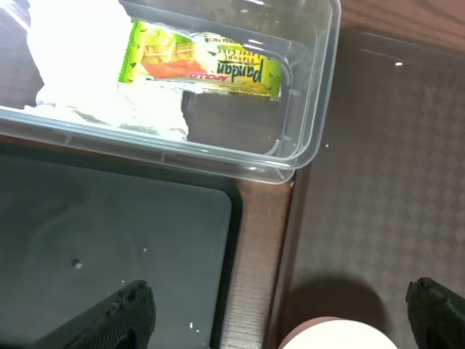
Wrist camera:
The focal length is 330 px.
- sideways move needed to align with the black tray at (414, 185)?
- Right: 136 mm.
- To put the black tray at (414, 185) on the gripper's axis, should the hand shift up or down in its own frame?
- Down.
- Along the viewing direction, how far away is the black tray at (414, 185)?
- About 332 mm.
